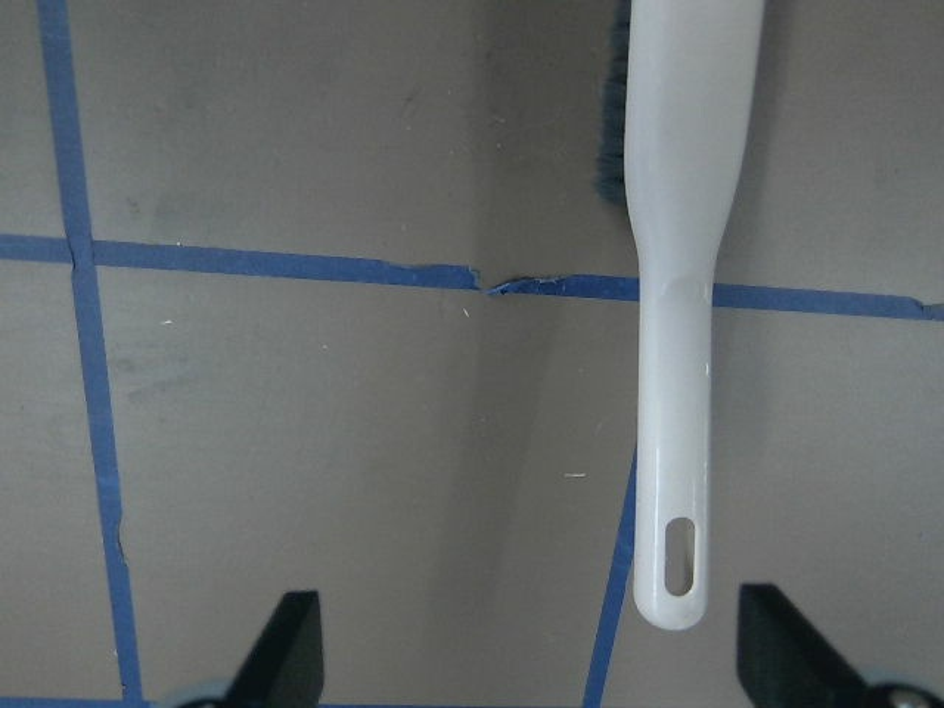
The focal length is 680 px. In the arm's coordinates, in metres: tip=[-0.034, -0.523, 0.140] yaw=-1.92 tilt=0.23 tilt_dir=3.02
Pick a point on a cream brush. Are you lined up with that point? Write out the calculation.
Cream brush: pixel (679, 370)
Spot straight below the gripper: (485, 388)
Error right in the picture ~ 0.059 m
Error up in the picture ~ 0.030 m
Picture right, in the arm's axes = (cos(yaw), sin(yaw)) = (cos(-1.92), sin(-1.92)) = (-0.342, -0.940)
Picture up, in the arm's axes = (-sin(yaw), cos(yaw)) = (0.940, -0.342)
Move = error right * picture right + error up * picture up = 0.059 * (-0.342, -0.940) + 0.030 * (0.940, -0.342) = (0.008, -0.066) m
New position = tip + move = (-0.034, -0.523) + (0.008, -0.066) = (-0.026, -0.589) m
Length of the move = sqrt(0.008**2 + (-0.066)**2) = 0.066 m
Lined up (within 0.02 m)? 0.066 >= 0.02, so no
